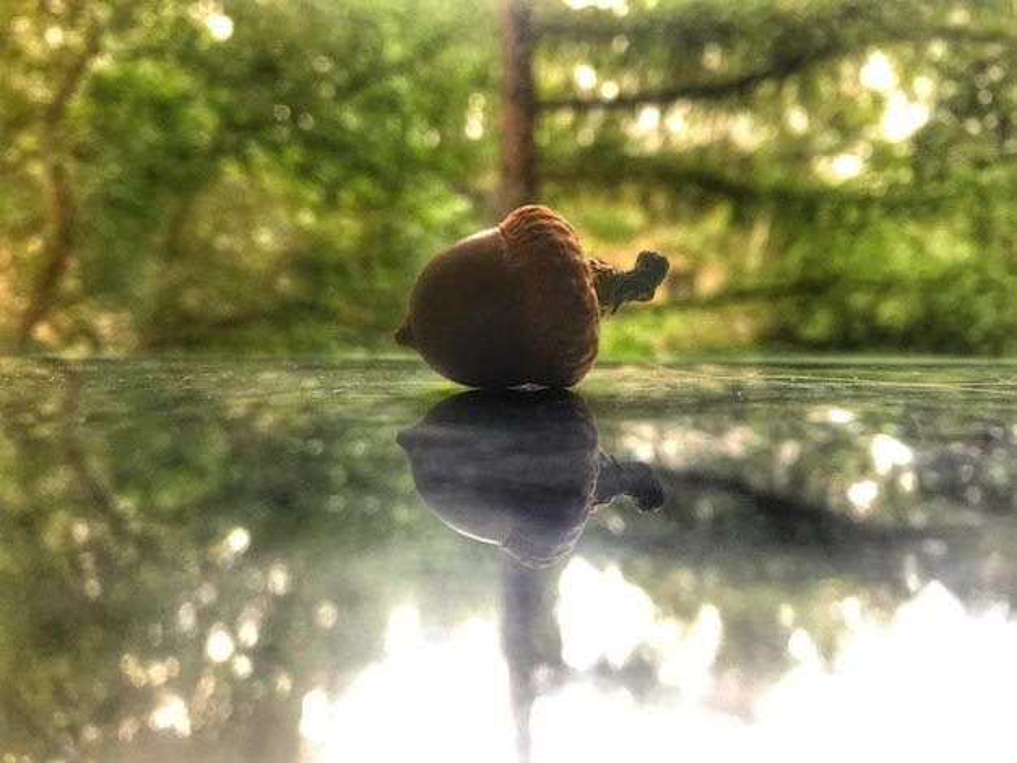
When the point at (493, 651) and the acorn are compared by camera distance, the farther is the acorn.
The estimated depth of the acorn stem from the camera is 0.154m.
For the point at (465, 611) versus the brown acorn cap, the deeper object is the brown acorn cap.
